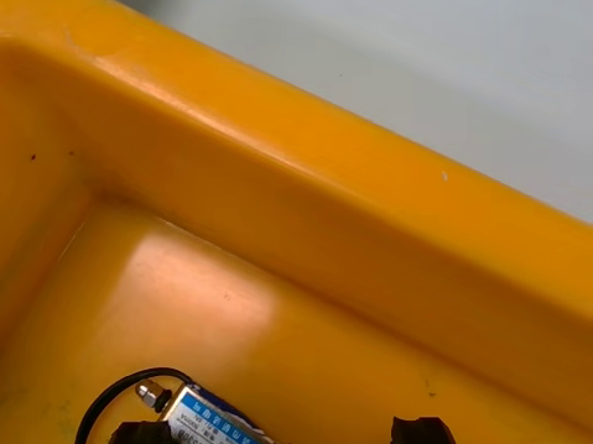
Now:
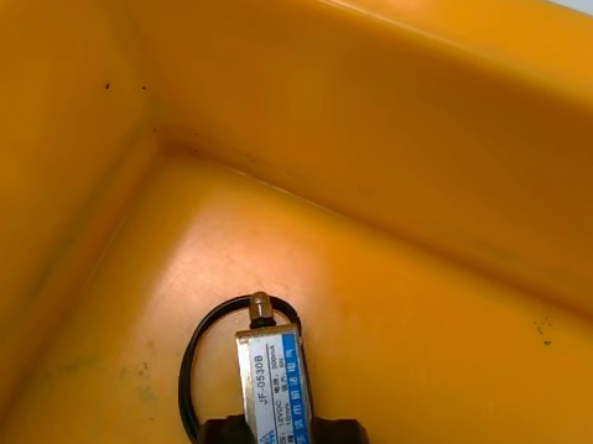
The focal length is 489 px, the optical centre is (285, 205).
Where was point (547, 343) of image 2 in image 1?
[432, 394]
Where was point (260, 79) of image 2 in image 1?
[169, 165]
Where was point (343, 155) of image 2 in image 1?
[249, 228]
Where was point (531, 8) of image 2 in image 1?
[387, 144]
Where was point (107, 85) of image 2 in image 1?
[32, 156]
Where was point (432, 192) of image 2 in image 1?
[326, 266]
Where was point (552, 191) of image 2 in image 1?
[416, 285]
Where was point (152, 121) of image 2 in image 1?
[85, 175]
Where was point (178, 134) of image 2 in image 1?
[111, 185]
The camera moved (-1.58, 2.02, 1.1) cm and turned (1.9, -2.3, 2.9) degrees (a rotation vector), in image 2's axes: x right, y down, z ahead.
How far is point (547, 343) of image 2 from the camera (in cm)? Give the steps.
In image 1: (432, 394)
Lens distortion: small
Without the rotation = (432, 394) rotated by (-1.9, 2.3, -2.9) degrees = (466, 407)
Parallax in x = 466 - 547 = -81 px
Pixels from centre = 466 - 285 = 181 px
Depth = (focal length * move right - pixels from centre * move ahead) / parallax = (489 * (-1.58) - 181 * 1.1) / (-81) = (-772.62 - 199.1) / (-81) = -971.72 / (-81) = 12.0 cm
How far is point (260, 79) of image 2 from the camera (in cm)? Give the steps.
In image 1: (169, 165)
Lens distortion: small
Without the rotation = (169, 165) rotated by (-1.9, 2.3, -2.9) degrees = (188, 187)
Parallax in y = 187 - 79 = 108 px
Pixels from centre = 187 - 205 = -18 px
Depth = (focal length * move down - pixels from centre * move ahead) / parallax = (489 * 2.02 - (-18) * 1.1) / 108 = (987.78 - (-19.8)) / 108 = 1007.58 / 108 = 9.3 cm
